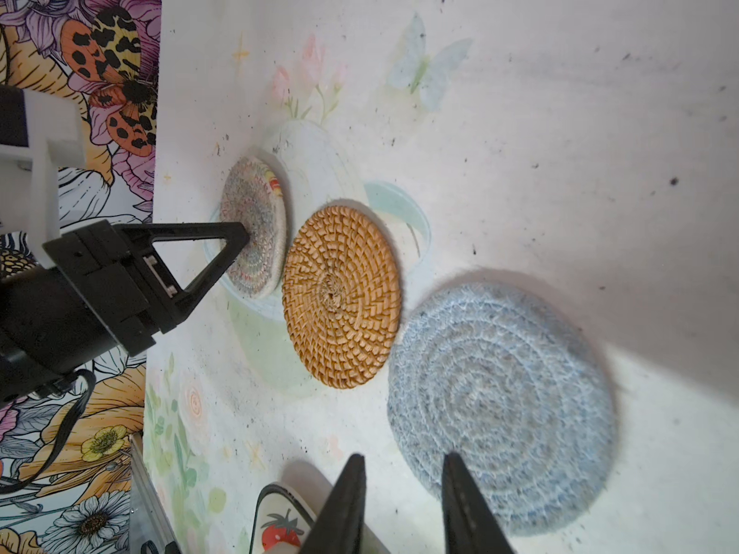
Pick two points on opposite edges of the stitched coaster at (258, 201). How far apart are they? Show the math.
Actual size ≈ 10.7 cm
Opposite edges: (245, 156), (263, 296)
Size in the image = √((263 − 245)² + (296 − 156)²) = 141 px
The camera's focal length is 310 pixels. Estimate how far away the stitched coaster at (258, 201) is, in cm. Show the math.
Depth = focal length × actual size ÷ size in the image = 310 × 10.7 ÷ 141 = 23.5 cm
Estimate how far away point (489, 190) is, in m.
0.14
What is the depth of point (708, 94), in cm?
9.5
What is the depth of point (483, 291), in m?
0.13
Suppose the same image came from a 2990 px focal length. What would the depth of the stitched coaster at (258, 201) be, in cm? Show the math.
Depth = focal length × actual size ÷ size in the image = 2990 × 10.7 ÷ 141 = 226.9 cm
